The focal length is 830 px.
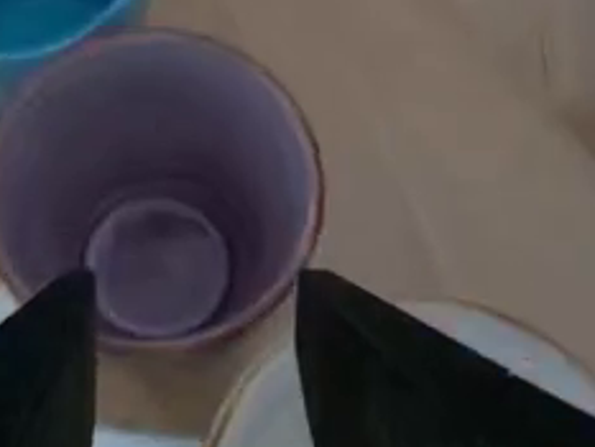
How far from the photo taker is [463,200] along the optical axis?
1.084 feet

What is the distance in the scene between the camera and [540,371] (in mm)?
185

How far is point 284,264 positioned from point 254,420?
50 mm

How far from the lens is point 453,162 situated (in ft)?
1.098

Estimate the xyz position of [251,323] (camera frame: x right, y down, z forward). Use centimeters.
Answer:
(-1.2, 2.3, 20.0)

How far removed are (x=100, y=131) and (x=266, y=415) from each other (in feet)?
0.349

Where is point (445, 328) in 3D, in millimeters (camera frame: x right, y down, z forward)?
(30, 22, 184)

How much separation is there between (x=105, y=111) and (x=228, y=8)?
12.7cm

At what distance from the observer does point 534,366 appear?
0.606 feet

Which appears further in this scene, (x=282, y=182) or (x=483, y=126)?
(x=483, y=126)

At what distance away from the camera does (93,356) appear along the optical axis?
3.66 inches

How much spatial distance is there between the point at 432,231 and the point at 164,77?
137 millimetres

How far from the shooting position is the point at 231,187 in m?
0.266

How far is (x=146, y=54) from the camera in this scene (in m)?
0.220

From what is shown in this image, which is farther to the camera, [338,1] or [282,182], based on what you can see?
[338,1]

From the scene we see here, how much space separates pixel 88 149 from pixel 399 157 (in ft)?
0.445

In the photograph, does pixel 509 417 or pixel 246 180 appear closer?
pixel 509 417

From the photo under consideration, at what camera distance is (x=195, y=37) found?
0.219 metres

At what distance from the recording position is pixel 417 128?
13.26 inches

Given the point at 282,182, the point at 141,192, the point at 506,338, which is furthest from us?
the point at 141,192

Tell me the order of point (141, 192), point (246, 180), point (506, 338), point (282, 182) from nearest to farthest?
point (506, 338) < point (282, 182) < point (246, 180) < point (141, 192)

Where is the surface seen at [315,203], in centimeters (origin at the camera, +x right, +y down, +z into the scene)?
(0.4, -0.5, 20.9)
